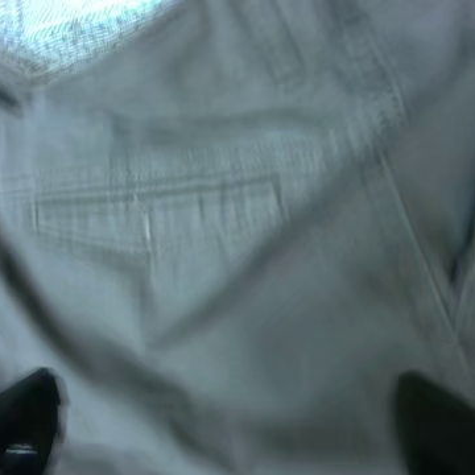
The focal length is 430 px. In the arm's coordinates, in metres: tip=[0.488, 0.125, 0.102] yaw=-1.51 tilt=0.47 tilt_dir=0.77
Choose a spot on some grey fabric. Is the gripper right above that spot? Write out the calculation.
Grey fabric: at (224, 226)
Spot straight below the gripper: (300, 293)
Gap right in the picture ≈ -0.037 m
Gap up in the picture ≈ 0.030 m
Picture right, in the arm's axes = (cos(yaw), sin(yaw)) = (cos(-1.51), sin(-1.51)) = (0.061, -0.998)
Picture up, in the arm's axes = (-sin(yaw), cos(yaw)) = (0.998, 0.061)
Move = gap right * picture right + gap up * picture up = -0.037 * (0.061, -0.998) + 0.030 * (0.998, 0.061) = (0.028, 0.039) m
Target = tip + move = (0.488, 0.125) + (0.028, 0.039) = (0.516, 0.164) m
Distance to move = sqrt(0.028^2 + 0.039^2) = 0.048 m
Lined up (within 0.02 m)? 0.048 >= 0.02, so no
